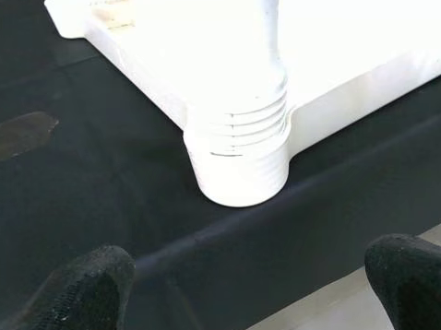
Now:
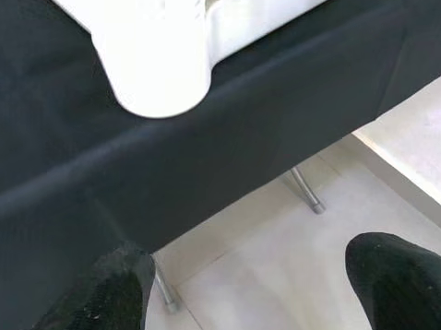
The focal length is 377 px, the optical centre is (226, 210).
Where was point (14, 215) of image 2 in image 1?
hidden
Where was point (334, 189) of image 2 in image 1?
hidden
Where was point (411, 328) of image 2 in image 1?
on the gripper
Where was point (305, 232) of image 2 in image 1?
[376, 314]
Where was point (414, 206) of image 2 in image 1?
out of view
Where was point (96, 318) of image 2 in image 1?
on the gripper
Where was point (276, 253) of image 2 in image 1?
out of view
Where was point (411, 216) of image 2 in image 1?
out of view
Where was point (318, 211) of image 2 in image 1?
hidden
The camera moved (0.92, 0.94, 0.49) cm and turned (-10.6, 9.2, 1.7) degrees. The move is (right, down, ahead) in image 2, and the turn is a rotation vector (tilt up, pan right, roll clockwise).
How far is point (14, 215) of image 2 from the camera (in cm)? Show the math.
In image 1: hidden, so can't triangulate
Depth ≈ 19.2 cm
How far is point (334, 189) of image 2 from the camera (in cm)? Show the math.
In image 1: hidden, so can't triangulate
Depth ≈ 109.4 cm
